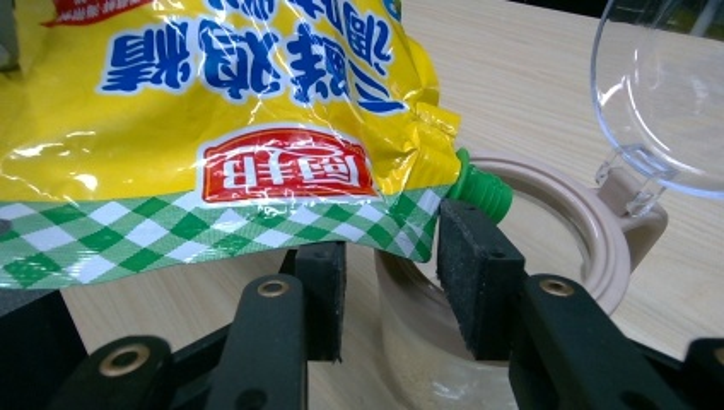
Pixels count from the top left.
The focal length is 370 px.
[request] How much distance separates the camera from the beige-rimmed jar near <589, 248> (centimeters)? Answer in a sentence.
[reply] Seen from the camera, the beige-rimmed jar near <589, 248> lies at a depth of 12 cm.
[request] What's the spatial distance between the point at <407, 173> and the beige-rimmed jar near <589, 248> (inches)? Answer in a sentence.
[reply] The segment joining the point at <407, 173> and the beige-rimmed jar near <589, 248> has a length of 3 in.
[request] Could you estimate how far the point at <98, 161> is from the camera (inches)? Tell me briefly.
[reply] The point at <98, 161> sits 3 in from the camera.
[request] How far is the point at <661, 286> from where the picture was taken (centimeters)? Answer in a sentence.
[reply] Seen from the camera, the point at <661, 286> lies at a depth of 20 cm.
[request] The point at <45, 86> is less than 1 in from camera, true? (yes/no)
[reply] No.
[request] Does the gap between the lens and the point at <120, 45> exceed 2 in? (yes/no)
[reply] Yes.
